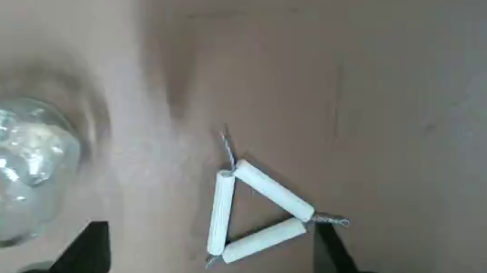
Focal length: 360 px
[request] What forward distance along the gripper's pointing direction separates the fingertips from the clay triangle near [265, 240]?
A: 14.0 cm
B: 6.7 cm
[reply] B
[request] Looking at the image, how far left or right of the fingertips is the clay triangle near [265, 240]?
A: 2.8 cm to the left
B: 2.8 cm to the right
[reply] B
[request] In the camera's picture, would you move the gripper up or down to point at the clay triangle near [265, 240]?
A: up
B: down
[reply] B
